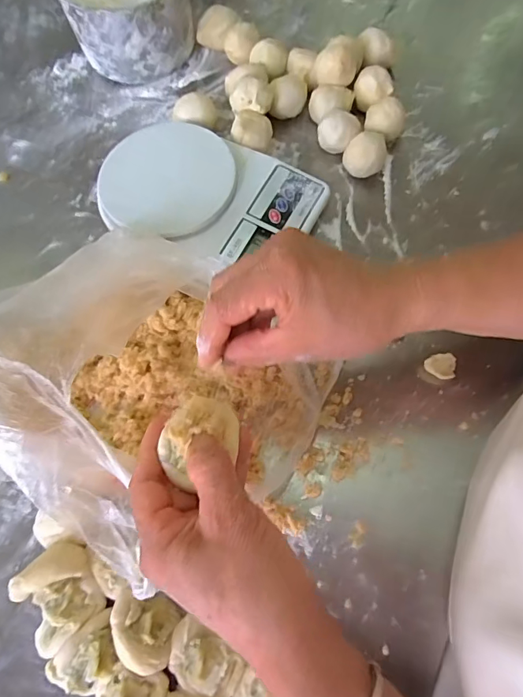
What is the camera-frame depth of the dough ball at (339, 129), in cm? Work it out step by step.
Edge pixels: (352, 113), (322, 149)
Actual size across the view ~ 5.0 cm
Size in the image = sqrt((352 - 322)**2 + (149 - 113)**2) = 47 px
Focal length ~ 440 px
Distance = focal length * actual size / size in the image = 440 * 5.0 / 47 = 46.8 cm
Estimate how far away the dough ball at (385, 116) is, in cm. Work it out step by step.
Edge pixels: (388, 96), (388, 143)
Actual size across the view ~ 5.1 cm
Size in the image = 143 - 96 = 47 px
Distance = focal length * actual size / size in the image = 440 * 5.1 / 47 = 47.7 cm
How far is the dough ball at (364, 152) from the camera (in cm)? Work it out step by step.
Edge pixels: (364, 130), (364, 179)
Actual size across the view ~ 5.1 cm
Size in the image = 179 - 130 = 49 px
Distance = focal length * actual size / size in the image = 440 * 5.1 / 49 = 45.8 cm
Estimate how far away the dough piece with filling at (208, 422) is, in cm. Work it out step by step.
Edge pixels: (194, 395), (194, 492)
Actual size across the view ~ 6.3 cm
Size in the image = 492 - 395 = 97 px
Distance = focal length * actual size / size in the image = 440 * 6.3 / 97 = 28.6 cm
